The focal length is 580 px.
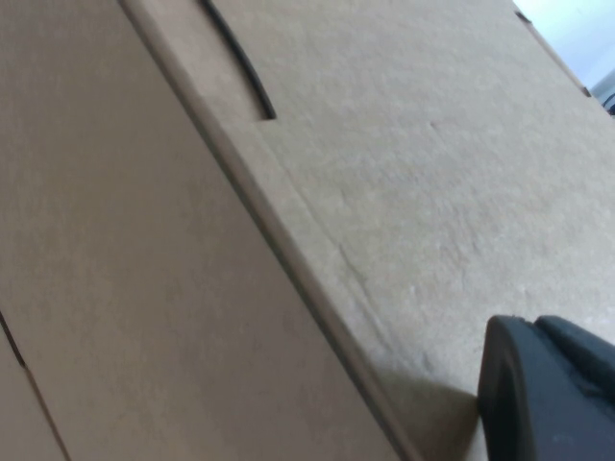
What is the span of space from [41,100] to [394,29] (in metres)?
0.122

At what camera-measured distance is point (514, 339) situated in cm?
10.3

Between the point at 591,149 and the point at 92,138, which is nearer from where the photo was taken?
the point at 92,138

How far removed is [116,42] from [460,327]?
103 millimetres

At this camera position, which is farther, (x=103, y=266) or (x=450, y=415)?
(x=103, y=266)

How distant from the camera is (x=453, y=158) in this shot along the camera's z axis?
0.587ft

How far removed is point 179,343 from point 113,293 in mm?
29

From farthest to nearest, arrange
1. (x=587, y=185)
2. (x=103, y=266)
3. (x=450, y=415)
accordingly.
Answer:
(x=587, y=185) → (x=103, y=266) → (x=450, y=415)

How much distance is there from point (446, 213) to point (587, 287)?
5.9 centimetres

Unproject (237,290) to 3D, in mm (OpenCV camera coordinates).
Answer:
(-14, 11, 125)

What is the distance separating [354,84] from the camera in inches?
6.71

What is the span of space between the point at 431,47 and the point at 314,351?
0.152 metres

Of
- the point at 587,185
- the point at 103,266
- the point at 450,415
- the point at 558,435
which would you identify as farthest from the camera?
the point at 587,185

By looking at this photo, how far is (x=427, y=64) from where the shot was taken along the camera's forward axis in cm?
21.0

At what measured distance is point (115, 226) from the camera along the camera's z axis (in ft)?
0.496

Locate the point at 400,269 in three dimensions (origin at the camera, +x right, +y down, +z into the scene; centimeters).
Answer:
(2.2, 0.7, 13.2)

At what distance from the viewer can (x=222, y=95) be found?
0.430 ft

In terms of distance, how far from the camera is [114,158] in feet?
0.475

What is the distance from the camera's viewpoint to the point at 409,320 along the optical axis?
124 millimetres

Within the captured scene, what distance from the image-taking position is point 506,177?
0.194 m

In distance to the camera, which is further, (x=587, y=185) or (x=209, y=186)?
(x=587, y=185)

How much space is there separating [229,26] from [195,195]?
0.162 feet

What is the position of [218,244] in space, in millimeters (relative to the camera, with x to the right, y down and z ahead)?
(-18, 1, 126)
